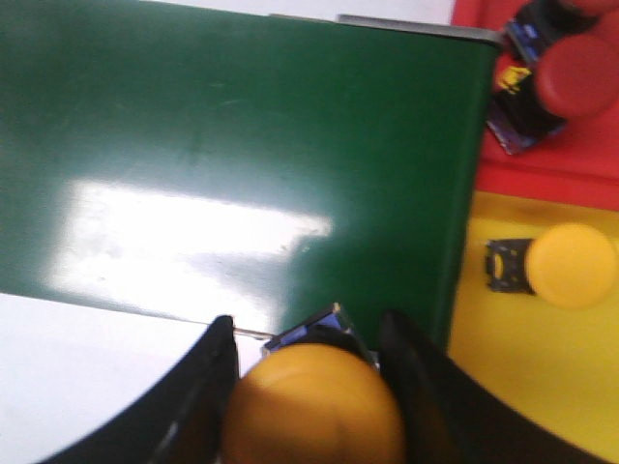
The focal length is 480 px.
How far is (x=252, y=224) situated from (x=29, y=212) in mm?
108

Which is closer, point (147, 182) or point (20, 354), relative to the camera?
point (147, 182)

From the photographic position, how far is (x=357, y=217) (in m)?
0.220

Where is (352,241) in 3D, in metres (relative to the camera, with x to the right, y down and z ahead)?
(0.021, 0.009, 0.220)

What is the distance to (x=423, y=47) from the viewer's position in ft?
0.731

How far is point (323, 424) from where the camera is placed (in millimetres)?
84

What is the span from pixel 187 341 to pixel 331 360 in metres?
0.220

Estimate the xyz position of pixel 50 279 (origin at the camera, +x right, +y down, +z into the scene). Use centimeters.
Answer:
(-12.2, 2.8, 22.8)

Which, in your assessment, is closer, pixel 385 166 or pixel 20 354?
pixel 385 166

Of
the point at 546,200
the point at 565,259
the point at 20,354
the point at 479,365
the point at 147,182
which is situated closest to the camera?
the point at 565,259

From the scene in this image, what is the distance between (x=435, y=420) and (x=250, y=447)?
3.3cm

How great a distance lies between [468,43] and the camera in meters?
0.223

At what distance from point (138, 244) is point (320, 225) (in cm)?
8.7

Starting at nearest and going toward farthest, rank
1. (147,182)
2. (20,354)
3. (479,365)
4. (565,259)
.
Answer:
(565,259) → (147,182) → (479,365) → (20,354)

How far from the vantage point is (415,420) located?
0.085m

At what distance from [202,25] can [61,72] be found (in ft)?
0.239

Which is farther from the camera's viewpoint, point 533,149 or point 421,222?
point 533,149

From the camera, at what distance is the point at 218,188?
226mm

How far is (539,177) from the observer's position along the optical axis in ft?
0.830

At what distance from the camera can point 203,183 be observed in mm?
226

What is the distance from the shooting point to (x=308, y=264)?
220 millimetres

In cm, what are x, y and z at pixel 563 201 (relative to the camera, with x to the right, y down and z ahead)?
(13.4, -1.0, 25.1)

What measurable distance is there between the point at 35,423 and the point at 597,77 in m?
0.359
